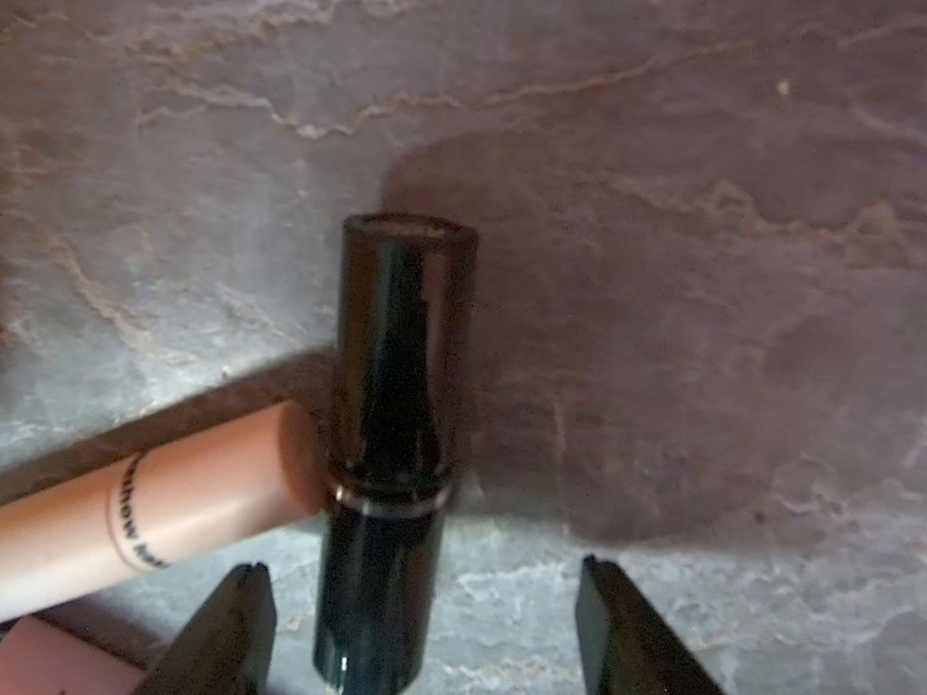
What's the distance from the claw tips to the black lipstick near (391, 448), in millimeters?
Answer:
It measures 30 mm.
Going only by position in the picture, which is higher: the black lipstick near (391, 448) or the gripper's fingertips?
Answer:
The black lipstick near (391, 448) is higher in the picture.
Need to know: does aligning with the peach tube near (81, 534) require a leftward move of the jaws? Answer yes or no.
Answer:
yes
